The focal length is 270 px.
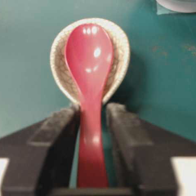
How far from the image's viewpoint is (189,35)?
0.244 metres

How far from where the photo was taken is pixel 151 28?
255 millimetres

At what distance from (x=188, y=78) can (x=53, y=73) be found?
4.23 inches

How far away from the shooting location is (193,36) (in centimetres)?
24.3

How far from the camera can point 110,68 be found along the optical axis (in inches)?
7.76

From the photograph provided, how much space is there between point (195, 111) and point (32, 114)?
125 millimetres

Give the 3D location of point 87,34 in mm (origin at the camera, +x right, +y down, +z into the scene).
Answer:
(-8, -51, 214)

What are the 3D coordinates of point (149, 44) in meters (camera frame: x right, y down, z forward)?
(0.047, -0.049, 0.243)

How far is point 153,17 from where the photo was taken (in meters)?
0.264

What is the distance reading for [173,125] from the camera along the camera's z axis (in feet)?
0.631

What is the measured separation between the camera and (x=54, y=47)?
0.210 metres

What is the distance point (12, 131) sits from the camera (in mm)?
203

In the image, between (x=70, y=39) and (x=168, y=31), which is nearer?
(x=70, y=39)

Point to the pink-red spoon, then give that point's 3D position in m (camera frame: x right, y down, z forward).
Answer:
[89,81], at (-0.006, -0.012, 0.193)

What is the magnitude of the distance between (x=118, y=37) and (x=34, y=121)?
9.3cm

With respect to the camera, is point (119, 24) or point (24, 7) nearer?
point (119, 24)

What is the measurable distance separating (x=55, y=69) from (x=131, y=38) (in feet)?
0.288

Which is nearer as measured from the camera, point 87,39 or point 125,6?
point 87,39
